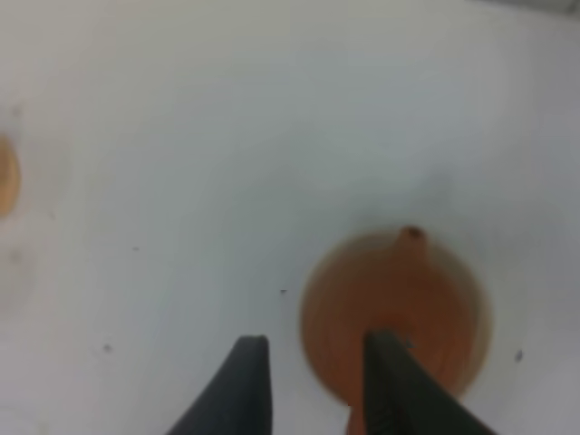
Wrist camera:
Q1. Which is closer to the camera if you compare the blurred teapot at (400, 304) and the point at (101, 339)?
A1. blurred teapot at (400, 304)

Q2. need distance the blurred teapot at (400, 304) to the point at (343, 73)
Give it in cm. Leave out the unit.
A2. 14.7

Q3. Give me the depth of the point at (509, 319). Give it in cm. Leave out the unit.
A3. 30.9

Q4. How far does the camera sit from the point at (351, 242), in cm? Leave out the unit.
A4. 33.1

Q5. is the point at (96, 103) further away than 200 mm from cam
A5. Yes.

